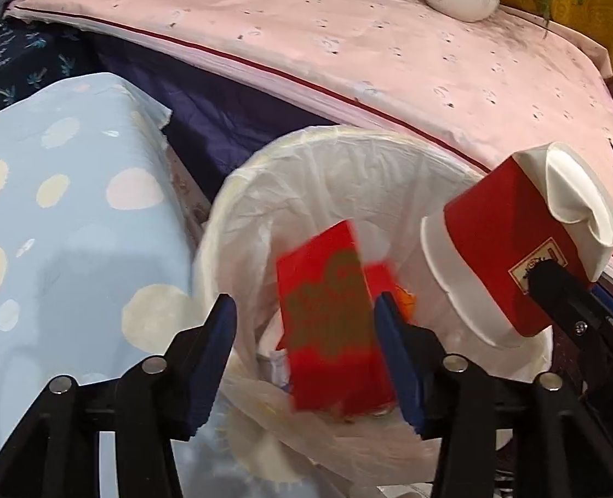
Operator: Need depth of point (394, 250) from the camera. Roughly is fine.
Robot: around 365 mm
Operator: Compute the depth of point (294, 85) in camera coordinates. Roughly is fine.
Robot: around 285 mm
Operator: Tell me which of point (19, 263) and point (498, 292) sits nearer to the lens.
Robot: point (498, 292)
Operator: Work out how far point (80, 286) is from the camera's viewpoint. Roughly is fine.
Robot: around 182 mm
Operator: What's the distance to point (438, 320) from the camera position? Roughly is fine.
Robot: around 331 mm
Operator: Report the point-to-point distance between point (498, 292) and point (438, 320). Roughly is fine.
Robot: around 205 mm
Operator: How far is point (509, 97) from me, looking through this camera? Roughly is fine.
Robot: around 317 mm
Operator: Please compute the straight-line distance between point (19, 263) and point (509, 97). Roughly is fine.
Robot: around 509 mm
